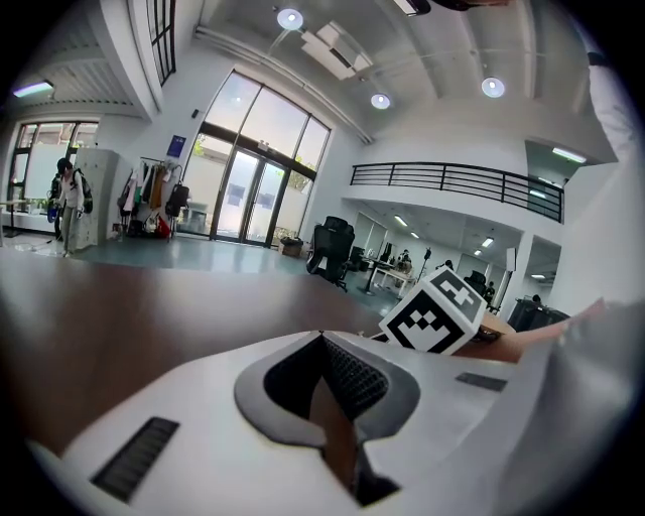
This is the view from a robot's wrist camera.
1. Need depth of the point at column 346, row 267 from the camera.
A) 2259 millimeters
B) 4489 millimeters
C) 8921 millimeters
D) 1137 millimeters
A
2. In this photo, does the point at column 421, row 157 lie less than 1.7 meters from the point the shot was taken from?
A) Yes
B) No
B
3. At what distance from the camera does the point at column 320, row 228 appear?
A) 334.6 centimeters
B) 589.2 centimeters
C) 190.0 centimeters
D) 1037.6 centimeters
C
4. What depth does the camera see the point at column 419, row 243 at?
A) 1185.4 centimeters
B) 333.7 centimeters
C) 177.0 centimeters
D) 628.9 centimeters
D
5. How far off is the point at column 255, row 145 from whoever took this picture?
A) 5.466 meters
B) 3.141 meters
B
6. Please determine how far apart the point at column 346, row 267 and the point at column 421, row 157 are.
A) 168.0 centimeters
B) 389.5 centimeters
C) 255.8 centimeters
B
